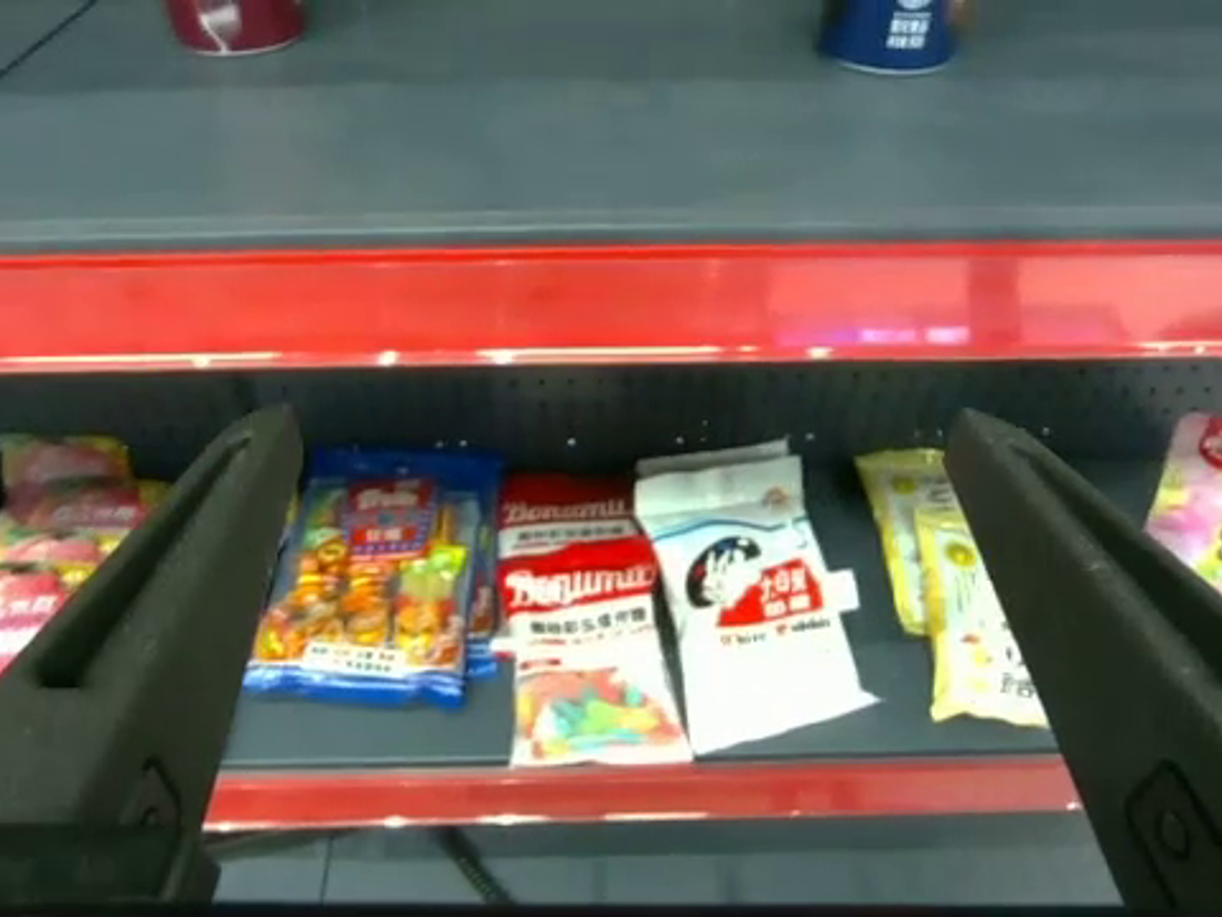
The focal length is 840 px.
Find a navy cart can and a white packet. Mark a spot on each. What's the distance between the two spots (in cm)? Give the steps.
Navy cart can: pixel (887, 36), depth ≈ 37.8 cm
White packet: pixel (767, 663), depth ≈ 60.6 cm
Gap in the image plane ≈ 33.7 cm
Depth gap = 60.6 − 37.8 = 22.8 cm
Straight-line distance = √(gap in the image plane² + depth gap²) = √(33.7² + 22.8²) = 40.7 cm
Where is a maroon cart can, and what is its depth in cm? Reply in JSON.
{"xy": [248, 36], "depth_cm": 41.5}
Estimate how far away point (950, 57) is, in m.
0.39
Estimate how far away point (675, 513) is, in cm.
66.9
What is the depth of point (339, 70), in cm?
40.2
